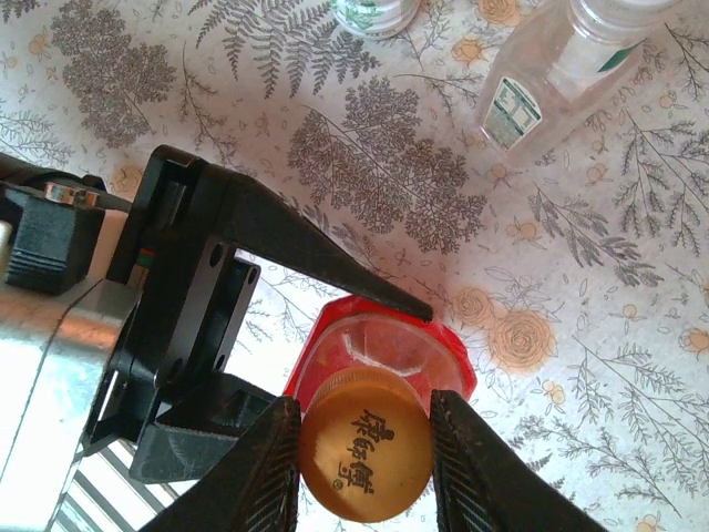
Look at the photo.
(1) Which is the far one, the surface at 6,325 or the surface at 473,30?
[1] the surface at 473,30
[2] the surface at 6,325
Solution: 1
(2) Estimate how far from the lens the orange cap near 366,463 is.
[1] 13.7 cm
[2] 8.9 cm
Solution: 2
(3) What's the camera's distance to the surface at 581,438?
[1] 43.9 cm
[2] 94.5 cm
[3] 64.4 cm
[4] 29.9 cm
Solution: 4
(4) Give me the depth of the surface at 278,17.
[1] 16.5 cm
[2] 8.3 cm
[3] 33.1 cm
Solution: 3
